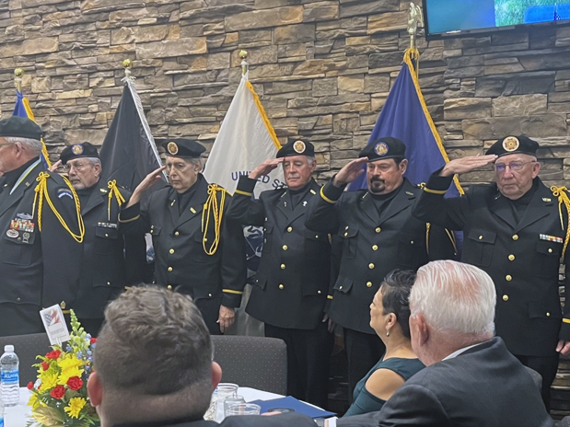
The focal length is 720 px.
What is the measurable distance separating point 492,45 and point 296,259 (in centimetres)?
156

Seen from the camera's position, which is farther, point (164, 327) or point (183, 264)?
point (183, 264)

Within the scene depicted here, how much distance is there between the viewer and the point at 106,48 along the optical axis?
5.00 metres

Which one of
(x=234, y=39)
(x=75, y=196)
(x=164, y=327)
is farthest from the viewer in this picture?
(x=234, y=39)

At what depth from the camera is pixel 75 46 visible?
508 centimetres

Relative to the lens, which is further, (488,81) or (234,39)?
(234,39)

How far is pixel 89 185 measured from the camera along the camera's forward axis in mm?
4323

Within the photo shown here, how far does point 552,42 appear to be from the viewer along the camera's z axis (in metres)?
3.64

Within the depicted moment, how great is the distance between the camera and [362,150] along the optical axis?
3902mm

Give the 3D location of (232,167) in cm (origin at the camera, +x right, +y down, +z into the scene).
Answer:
(-33, -29, 450)

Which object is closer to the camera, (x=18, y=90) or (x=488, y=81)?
(x=488, y=81)

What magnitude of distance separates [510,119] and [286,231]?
1.33 meters

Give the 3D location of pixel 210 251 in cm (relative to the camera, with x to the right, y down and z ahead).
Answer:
(-40, 21, 390)

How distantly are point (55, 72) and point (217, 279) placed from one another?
222 cm

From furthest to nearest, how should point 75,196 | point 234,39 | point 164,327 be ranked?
point 234,39
point 75,196
point 164,327

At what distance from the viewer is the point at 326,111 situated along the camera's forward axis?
4.39 metres

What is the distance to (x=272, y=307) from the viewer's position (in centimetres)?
377

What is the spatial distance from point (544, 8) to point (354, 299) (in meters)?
1.75

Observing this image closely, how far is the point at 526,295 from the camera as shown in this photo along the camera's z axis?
3.12 m

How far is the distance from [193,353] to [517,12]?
303 cm

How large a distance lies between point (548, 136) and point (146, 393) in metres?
3.02

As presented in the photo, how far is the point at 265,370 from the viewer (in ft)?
8.95

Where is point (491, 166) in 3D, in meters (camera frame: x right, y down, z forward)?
(1.11, -0.26, 3.81)
